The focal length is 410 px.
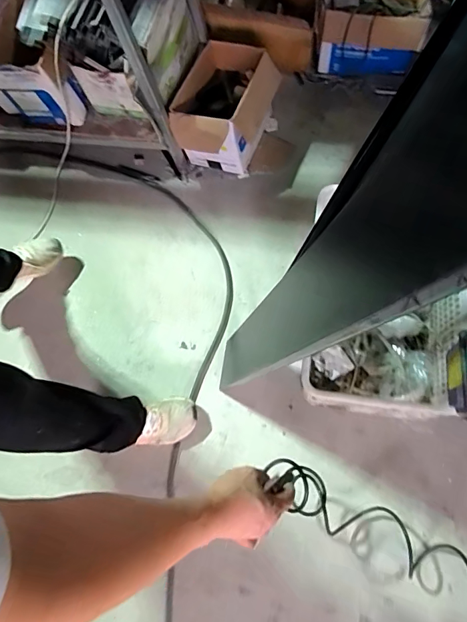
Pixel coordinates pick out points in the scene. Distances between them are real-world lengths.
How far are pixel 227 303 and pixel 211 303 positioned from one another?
0.050 meters

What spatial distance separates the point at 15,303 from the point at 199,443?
72.6 cm

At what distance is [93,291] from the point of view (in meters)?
1.325

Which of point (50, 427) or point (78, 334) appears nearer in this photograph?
point (50, 427)

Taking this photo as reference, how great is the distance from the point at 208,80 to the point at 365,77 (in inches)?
23.06

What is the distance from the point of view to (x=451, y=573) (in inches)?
38.99

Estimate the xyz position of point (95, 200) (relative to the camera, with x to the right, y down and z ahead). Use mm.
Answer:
(-483, -396, 1440)

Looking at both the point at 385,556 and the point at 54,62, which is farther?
the point at 54,62

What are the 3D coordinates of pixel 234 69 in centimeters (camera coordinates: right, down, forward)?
(0.3, -83.0, 132.5)

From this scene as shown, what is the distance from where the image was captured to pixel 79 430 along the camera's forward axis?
894 mm

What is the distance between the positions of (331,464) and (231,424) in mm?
277

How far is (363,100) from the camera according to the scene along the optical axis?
1405mm

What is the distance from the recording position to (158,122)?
46.67 inches

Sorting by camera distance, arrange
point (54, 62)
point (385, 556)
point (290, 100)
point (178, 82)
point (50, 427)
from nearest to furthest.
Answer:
point (50, 427), point (385, 556), point (54, 62), point (178, 82), point (290, 100)

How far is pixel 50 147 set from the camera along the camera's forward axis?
145.7 cm

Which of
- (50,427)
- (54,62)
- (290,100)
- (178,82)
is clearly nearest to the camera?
(50,427)

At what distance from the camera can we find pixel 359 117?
1.391m

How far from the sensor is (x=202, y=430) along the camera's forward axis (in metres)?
1.140

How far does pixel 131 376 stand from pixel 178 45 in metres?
1.033

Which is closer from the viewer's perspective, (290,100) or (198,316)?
(198,316)

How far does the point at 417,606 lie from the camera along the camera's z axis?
963 mm

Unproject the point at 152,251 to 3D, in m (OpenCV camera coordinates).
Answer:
(-0.264, -0.203, 1.351)

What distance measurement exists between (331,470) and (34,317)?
986 millimetres
